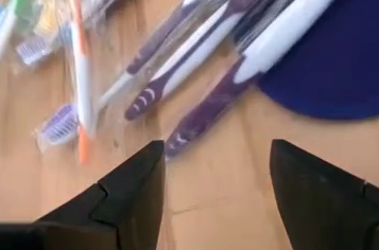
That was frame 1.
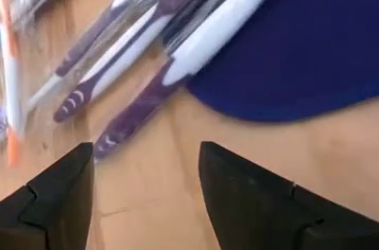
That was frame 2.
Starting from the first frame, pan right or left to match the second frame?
right
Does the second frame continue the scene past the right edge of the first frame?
yes
